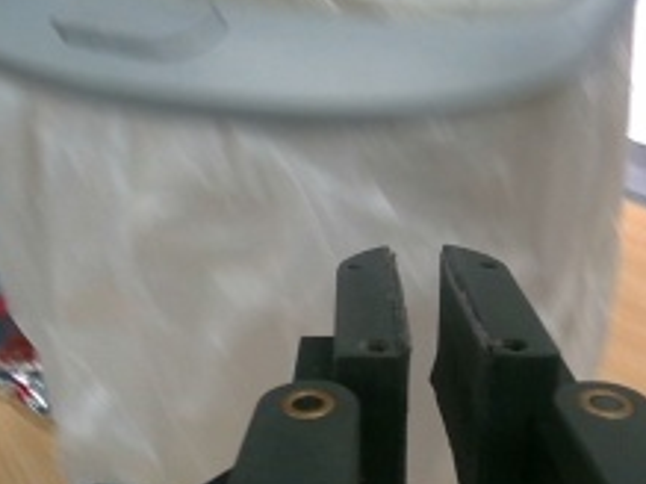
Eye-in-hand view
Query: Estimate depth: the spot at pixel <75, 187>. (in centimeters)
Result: ~16 cm
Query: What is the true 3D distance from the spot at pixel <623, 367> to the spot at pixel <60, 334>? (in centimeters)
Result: ~34 cm
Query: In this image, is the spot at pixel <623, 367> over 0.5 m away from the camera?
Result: no
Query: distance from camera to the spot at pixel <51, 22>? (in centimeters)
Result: ~16 cm
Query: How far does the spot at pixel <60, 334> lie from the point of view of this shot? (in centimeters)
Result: ~19 cm
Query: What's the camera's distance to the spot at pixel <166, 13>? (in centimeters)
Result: ~16 cm
